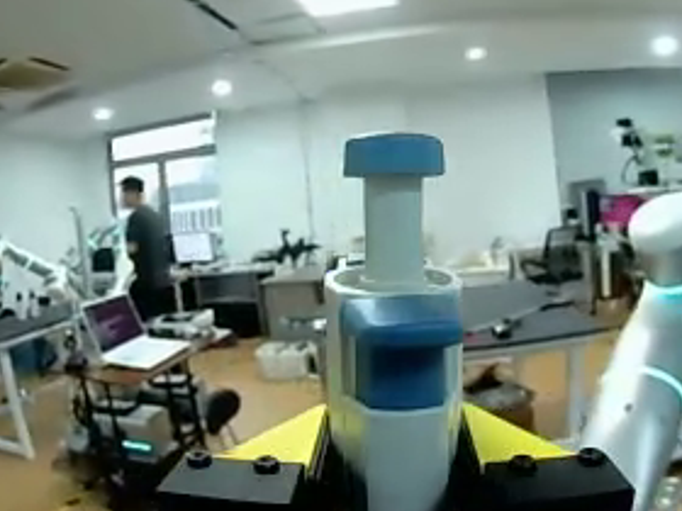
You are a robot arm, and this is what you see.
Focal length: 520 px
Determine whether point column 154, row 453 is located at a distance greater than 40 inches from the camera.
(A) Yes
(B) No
(A) Yes
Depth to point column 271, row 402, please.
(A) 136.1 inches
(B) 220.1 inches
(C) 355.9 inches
(A) 136.1 inches
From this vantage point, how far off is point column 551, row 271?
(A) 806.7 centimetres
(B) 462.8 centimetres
(B) 462.8 centimetres
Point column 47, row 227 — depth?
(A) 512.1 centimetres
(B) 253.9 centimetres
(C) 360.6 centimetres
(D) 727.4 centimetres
(A) 512.1 centimetres
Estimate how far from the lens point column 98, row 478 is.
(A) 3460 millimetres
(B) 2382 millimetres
(B) 2382 millimetres
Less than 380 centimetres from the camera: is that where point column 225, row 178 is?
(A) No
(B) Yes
(A) No
